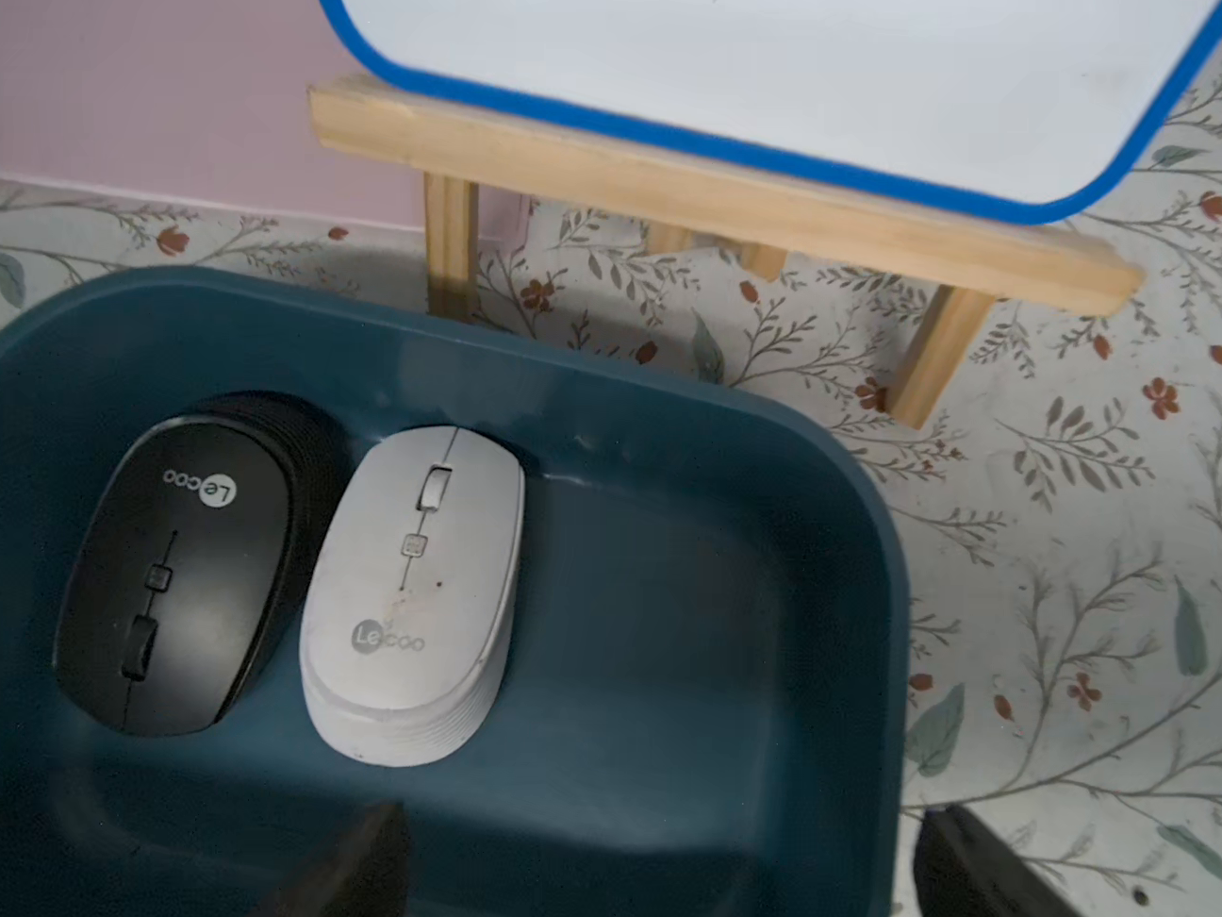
> How far should the jaws open to grab the ribbed white mouse at pixel [410, 595]? A rough figure will do.
58 millimetres
